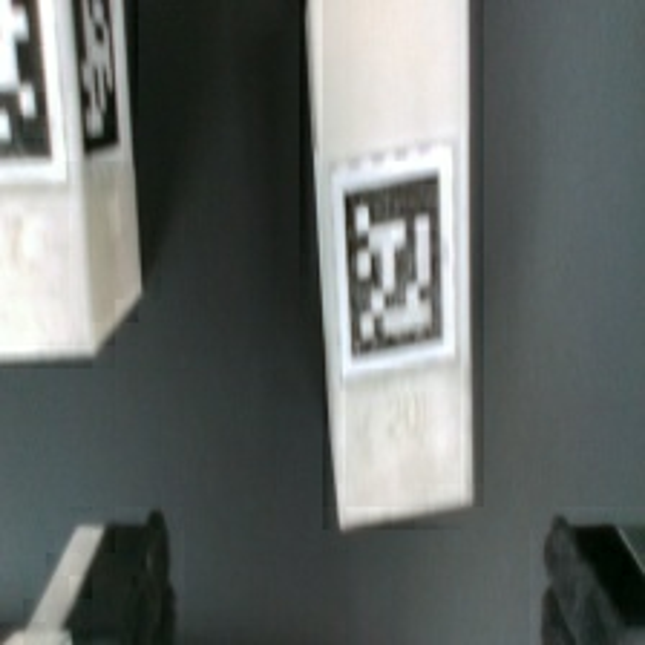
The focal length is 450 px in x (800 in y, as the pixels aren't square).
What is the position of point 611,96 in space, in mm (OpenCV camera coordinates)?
(77, -34, 123)

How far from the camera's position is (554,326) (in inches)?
5.20

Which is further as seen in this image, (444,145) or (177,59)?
(177,59)

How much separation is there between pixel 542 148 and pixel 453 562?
7.3 cm

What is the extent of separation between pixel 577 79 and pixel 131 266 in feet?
0.391

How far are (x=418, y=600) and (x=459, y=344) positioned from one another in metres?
0.063

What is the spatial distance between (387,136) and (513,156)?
0.051m

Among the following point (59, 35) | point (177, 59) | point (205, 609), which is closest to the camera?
point (59, 35)

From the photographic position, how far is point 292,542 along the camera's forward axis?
13.5 centimetres

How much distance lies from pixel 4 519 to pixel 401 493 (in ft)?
0.365

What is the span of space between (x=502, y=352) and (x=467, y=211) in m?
0.047

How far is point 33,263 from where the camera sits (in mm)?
89

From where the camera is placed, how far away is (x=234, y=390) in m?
0.128

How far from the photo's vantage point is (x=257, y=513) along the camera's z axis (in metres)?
0.133

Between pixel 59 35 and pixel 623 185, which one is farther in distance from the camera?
pixel 623 185

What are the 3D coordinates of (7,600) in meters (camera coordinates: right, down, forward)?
(-0.092, 0.046, 0.130)

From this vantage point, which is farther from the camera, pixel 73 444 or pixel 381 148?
pixel 73 444

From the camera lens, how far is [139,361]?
0.124m

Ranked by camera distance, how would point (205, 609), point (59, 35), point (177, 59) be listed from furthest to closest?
point (205, 609) > point (177, 59) > point (59, 35)

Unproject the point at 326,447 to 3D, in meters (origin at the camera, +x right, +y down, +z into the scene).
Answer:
(0.000, 0.021, 0.132)

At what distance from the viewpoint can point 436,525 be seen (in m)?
0.138

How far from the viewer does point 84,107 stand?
91mm

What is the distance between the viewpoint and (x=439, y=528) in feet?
0.453
